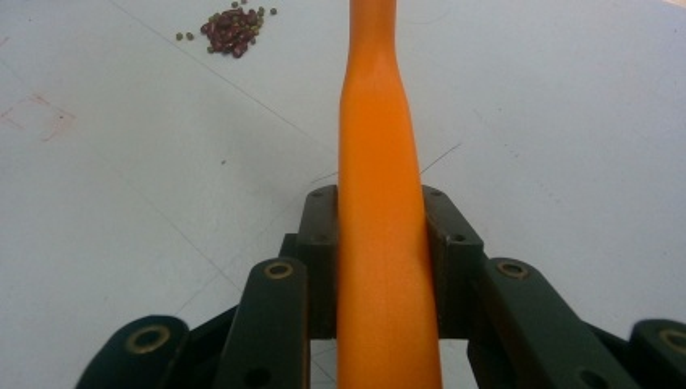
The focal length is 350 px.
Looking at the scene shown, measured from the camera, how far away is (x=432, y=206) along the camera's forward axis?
9.3 centimetres

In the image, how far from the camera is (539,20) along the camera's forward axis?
0.28m

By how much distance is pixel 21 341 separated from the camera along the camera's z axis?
0.16 meters

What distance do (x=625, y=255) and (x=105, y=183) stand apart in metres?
0.29

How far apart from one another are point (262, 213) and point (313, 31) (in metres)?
0.16

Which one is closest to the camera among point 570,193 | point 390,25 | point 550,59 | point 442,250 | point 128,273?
point 442,250

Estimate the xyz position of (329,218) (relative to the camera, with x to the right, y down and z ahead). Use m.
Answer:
(-0.003, 0.006, 0.089)

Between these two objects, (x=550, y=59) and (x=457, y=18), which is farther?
(x=457, y=18)

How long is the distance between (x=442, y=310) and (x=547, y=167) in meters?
0.17

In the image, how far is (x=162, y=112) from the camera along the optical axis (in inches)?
9.03

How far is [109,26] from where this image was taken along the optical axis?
0.27 meters

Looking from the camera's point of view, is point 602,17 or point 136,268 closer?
point 136,268

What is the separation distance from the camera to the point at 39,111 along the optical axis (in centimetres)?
22.9

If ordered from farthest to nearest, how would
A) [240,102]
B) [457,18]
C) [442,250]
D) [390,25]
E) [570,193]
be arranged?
[457,18], [240,102], [570,193], [390,25], [442,250]

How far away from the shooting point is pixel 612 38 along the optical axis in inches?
10.62

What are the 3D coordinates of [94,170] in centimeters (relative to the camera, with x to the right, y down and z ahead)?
(-14.6, -1.4, 20.6)

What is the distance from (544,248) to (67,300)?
0.24m

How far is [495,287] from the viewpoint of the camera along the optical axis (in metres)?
0.07

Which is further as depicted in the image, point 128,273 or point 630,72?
point 630,72

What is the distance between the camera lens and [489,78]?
246 millimetres

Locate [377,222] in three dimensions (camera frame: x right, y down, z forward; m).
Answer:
(0.009, 0.007, 0.088)

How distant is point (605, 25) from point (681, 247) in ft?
0.63

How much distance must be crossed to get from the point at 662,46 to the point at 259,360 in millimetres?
359
